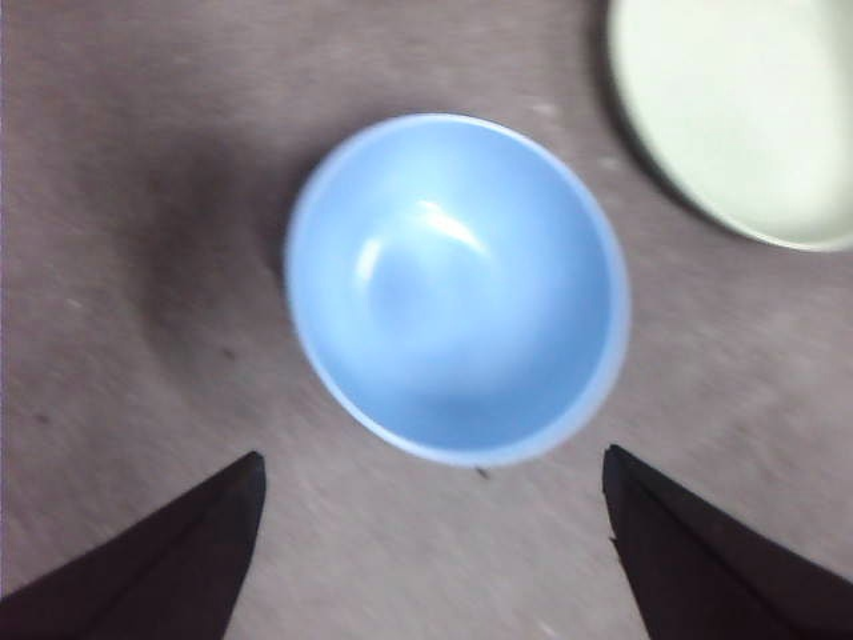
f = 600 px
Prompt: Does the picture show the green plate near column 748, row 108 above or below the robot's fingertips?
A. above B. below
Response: A

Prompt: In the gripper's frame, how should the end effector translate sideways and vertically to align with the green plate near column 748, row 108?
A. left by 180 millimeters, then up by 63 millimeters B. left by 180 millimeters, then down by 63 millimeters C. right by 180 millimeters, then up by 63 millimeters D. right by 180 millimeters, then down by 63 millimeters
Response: C

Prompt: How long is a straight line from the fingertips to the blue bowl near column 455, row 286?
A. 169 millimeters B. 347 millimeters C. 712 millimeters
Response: A

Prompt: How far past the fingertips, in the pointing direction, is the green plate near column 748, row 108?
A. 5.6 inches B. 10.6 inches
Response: B

